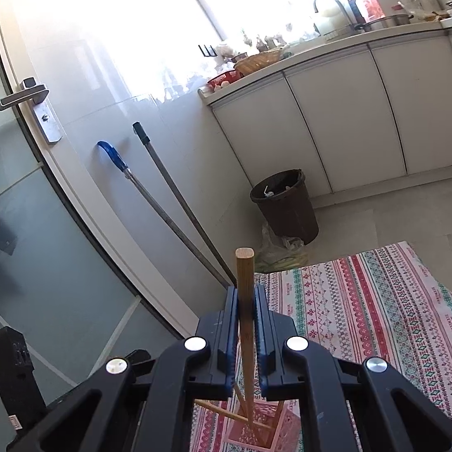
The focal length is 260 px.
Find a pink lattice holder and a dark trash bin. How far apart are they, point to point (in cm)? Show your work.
Pink lattice holder: pixel (286, 435), depth ≈ 26.9 cm
Dark trash bin: pixel (288, 211), depth ≈ 105.1 cm
Gap in the image plane ≈ 38.9 cm
Depth gap = 105.1 - 26.9 = 78.2 cm
Straight-line distance = √(gap in the image plane² + depth gap²) = √(38.9² + 78.2²) = 87.3 cm
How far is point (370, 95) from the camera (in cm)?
87.5
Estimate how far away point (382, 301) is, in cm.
43.8
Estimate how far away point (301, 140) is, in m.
1.112
